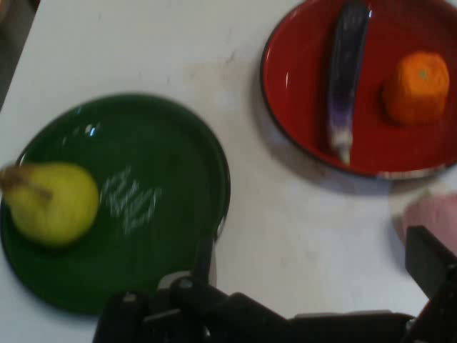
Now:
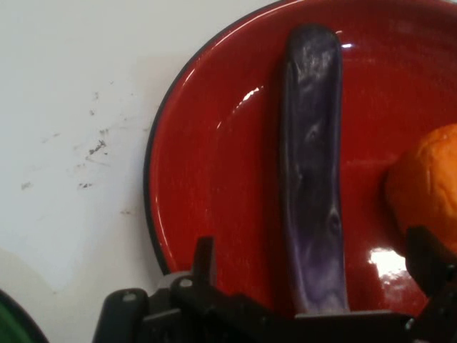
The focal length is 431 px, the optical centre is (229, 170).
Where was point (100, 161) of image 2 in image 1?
[230, 67]
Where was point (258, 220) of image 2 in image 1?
[313, 100]
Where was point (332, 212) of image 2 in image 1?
[351, 93]
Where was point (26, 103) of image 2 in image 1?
[192, 34]
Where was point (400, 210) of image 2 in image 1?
[387, 98]
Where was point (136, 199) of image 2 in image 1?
[250, 86]
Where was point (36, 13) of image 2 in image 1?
out of view
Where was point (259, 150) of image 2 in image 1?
[318, 67]
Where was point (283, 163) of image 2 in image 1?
[330, 70]
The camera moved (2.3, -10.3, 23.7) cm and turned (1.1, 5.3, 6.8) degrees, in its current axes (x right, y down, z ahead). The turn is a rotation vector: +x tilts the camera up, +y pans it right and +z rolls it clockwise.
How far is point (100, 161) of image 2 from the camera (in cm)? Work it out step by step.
Match in image 1: (230, 67)
Lens distortion: small
Corrected for the turn = (230, 67) rotated by (-1.1, -5.3, -6.8) degrees = (178, 78)
Parallax in y = 78 − 161 = -83 px
Pixels from centre = 78 − 170 = -92 px
Depth = (focal length × move down − pixels from centre × move ahead) ÷ parallax = (431 × (-10.3) − (-92) × 23.7) ÷ (-83) = (-4439.3 − (-2180.4)) ÷ (-83) = -2258.9 ÷ (-83) = 27.2 cm
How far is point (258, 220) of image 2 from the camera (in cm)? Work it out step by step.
Match in image 1: (313, 100)
Lens distortion: small
Corrected for the turn = (313, 100) rotated by (-1.1, -5.3, -6.8) degrees = (264, 102)
Parallax in y = 102 − 220 = -118 px
Pixels from centre = 102 − 170 = -68 px
Depth = (focal length × move down − pixels from centre × move ahead) ÷ parallax = (431 × (-10.3) − (-68) × 23.7) ÷ (-118) = (-4439.3 − (-1611.6)) ÷ (-118) = -2827.7 ÷ (-118) = 24.0 cm
